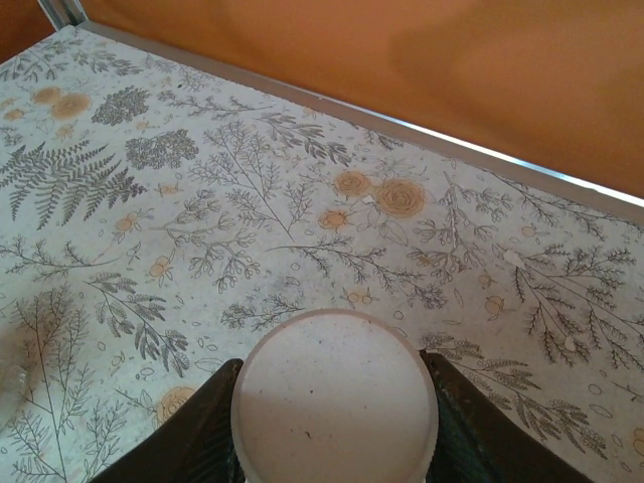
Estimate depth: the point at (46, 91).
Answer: Roughly 42.7 cm from the viewpoint.
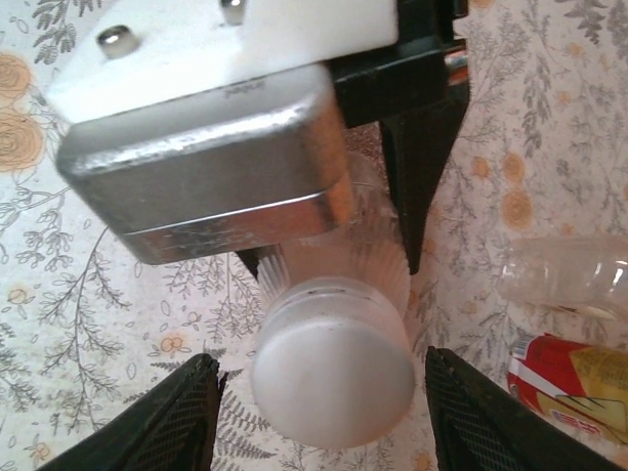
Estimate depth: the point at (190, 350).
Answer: Roughly 27.1 cm from the viewpoint.
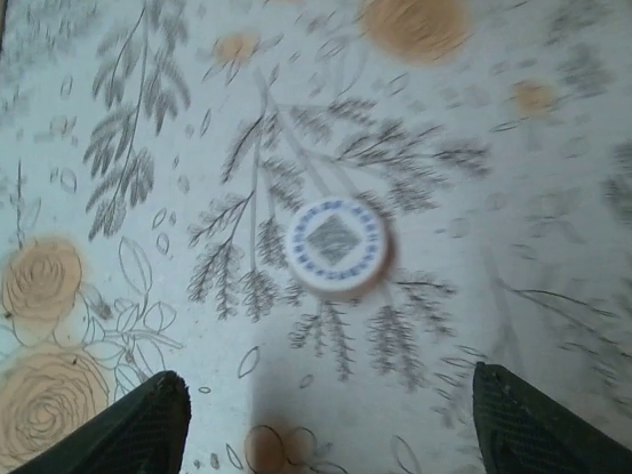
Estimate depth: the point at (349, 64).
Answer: Roughly 16.1 cm from the viewpoint.
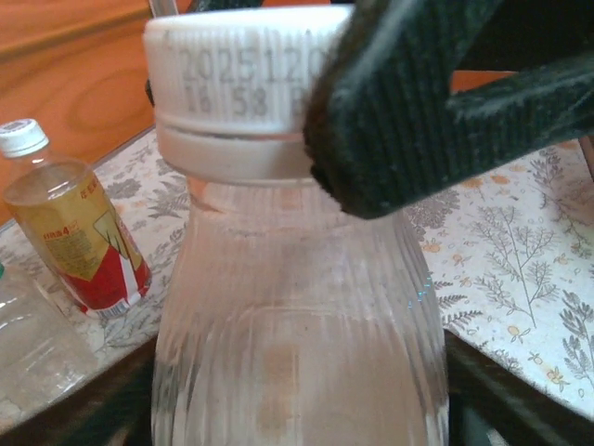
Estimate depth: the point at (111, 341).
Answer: Roughly 32.7 cm from the viewpoint.
